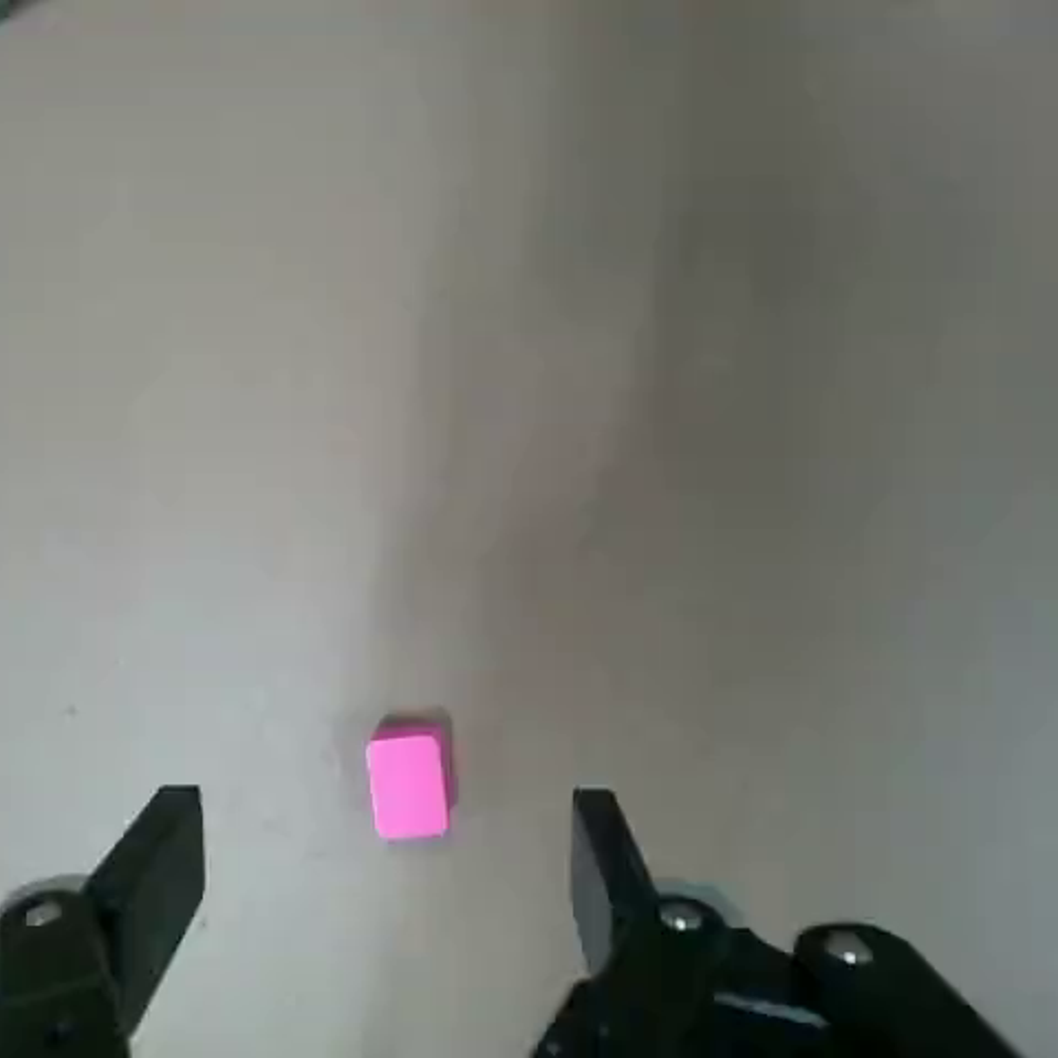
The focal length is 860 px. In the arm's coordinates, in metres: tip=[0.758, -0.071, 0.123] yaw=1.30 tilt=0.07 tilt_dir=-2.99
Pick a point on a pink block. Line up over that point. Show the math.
Pink block: at (411, 792)
Where the gripper would land: (428, 674)
Error right in the picture ≈ -0.006 m
Error up in the picture ≈ -0.036 m
Picture right, in the arm's axes = (cos(yaw), sin(yaw)) = (cos(1.30), sin(1.30)) = (0.267, 0.964)
Picture up, in the arm's axes = (-sin(yaw), cos(yaw)) = (-0.964, 0.267)
Move = error right * picture right + error up * picture up = -0.006 * (0.267, 0.964) + (-0.036) * (-0.964, 0.267) = (0.033, -0.015) m
Goal = tip + move = (0.758, -0.071) + (0.033, -0.015) = (0.791, -0.086) m
Length of the move = sqrt(0.033^2 + (-0.015)^2) = 0.036 m
Lined up before the move (within 0.02 m)? 0.036 >= 0.02, so no
